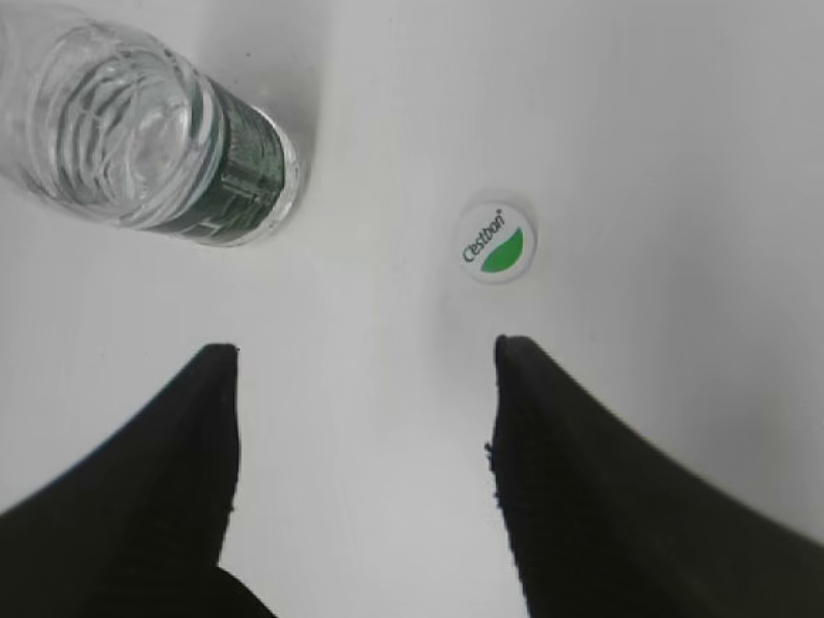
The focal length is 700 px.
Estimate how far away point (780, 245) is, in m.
0.247
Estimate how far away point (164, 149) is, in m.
0.195
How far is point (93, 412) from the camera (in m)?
0.308
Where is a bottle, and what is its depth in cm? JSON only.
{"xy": [93, 117], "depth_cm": 17.6}
